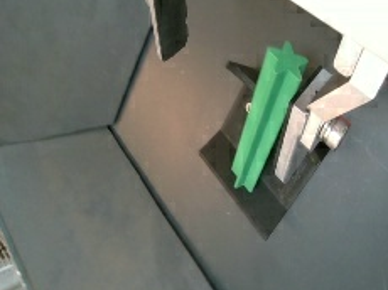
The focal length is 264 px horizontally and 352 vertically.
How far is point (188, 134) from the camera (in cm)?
40.1
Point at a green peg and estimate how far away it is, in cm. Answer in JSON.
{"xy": [265, 118], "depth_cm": 25.0}
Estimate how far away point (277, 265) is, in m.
0.348
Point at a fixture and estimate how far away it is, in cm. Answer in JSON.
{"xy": [253, 194], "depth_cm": 33.3}
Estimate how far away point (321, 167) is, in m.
0.310
